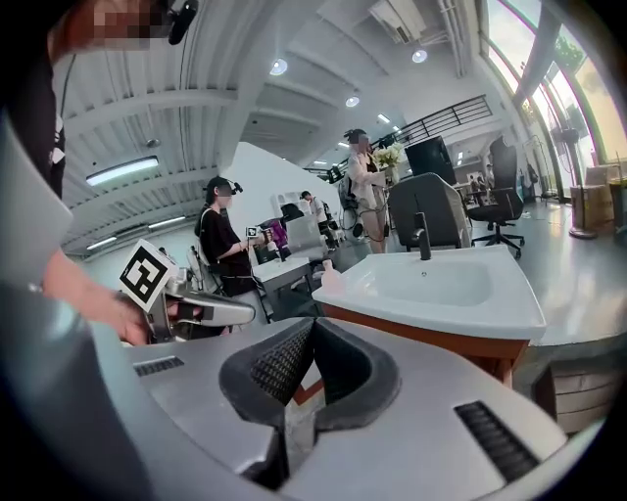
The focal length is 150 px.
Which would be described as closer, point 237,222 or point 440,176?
point 440,176

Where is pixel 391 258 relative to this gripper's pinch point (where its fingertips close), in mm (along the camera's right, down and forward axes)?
(363, 3, 524)

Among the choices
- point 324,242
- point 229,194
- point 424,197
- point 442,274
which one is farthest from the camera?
point 324,242

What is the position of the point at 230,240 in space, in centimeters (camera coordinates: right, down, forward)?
(-55.5, -4.2, 91.3)

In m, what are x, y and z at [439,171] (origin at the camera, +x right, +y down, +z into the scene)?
(1.142, -0.682, 1.018)

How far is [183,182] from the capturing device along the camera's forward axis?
2.270 m

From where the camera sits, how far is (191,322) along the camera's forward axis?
149 millimetres

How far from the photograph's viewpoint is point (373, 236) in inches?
58.21

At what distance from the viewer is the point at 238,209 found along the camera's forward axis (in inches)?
110.19

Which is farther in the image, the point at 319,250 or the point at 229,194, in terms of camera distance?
the point at 319,250

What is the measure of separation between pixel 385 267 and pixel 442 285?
237 mm

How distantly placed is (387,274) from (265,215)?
3.332m

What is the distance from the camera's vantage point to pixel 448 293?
14.35 inches

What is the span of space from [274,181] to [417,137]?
549.2 centimetres

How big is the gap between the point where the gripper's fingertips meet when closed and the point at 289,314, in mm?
1079

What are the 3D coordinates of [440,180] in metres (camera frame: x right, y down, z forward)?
(0.658, -0.344, 0.591)

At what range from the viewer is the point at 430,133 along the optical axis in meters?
3.658

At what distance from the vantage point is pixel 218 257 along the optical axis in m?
0.848

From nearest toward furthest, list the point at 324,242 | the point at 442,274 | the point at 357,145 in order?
the point at 442,274
the point at 357,145
the point at 324,242

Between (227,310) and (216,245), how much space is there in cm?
84.6

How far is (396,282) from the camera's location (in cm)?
52.7

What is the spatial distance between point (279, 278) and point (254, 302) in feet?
0.866

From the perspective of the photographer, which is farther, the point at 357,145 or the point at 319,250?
the point at 319,250

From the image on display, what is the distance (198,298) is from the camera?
0.161 metres

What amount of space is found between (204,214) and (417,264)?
1.222 meters

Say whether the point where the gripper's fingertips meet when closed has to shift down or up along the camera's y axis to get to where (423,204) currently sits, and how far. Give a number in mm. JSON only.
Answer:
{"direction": "up", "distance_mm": 297}

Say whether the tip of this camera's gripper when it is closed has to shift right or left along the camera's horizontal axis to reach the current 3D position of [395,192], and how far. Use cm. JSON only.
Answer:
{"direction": "right", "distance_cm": 51.4}
